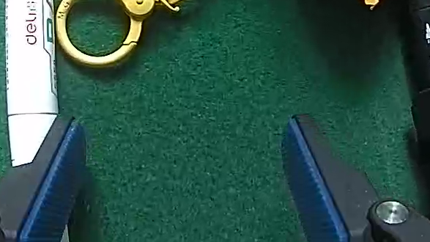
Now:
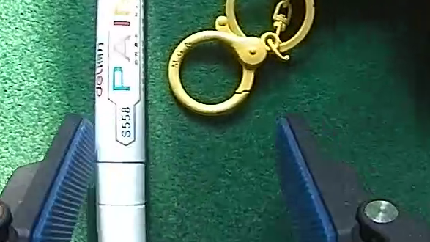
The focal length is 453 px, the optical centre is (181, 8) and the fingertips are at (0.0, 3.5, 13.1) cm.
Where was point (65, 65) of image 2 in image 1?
out of view
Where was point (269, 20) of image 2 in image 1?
out of view
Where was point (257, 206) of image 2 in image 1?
[151, 164]
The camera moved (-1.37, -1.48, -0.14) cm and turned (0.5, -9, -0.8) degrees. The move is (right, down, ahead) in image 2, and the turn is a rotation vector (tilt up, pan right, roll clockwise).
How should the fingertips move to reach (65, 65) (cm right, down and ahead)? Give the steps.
Match in image 1: out of view, so can't triangulate
Depth by eye ≈ 14.4 cm
Right of the camera = (x - centre x) * depth / focal length = (65 - 181) * 14.4 / 453 = -3.7 cm
Down from the camera = (y - centre y) * depth / focal length = (65 - 8) * 14.4 / 453 = 1.8 cm
From the fingertips = (right, down, depth) - fingertips = (-3.7, 1.8, 14.4) - (0.0, 3.5, 13.1) = (-3.7, -1.7, 1.3) cm
Would closing now pinch that exact spot? no
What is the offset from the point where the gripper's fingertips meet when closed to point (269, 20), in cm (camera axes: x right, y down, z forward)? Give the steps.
Match in image 1: out of view, so can't triangulate
Depth by eye ≈ 15.5 cm
Right of the camera = (x - centre x) * depth / focal length = (269 - 181) * 15.5 / 453 = 3.0 cm
Down from the camera = (y - centre y) * depth / focal length = (20 - 8) * 15.5 / 453 = 0.4 cm
From the fingertips = (right, down, depth) - fingertips = (3.0, 0.4, 15.5) - (0.0, 3.5, 13.1) = (3.0, -3.1, 2.4) cm
Would closing now pinch that exact spot? no
